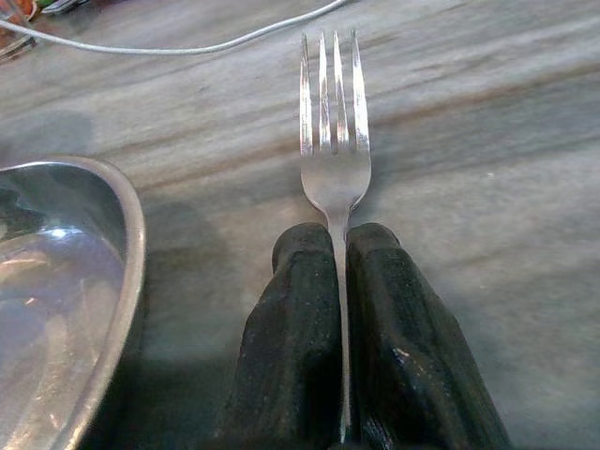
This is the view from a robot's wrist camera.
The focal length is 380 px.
Along the camera's viewing axis, point [41, 44] is 370 mm out.
When point [379, 136] and point [381, 267] are compared by camera distance, the farther is point [379, 136].
Point [454, 134] has a depth from the camera of 133 mm.
The vector from point [41, 44] to point [44, 64] has a length of 68 mm.
Looking at point [164, 182] and point [44, 64], the camera sits closer to point [164, 182].
Going straight from point [164, 182] to point [381, 267] covers 115 mm.
The depth at point [38, 203] is 137 mm.
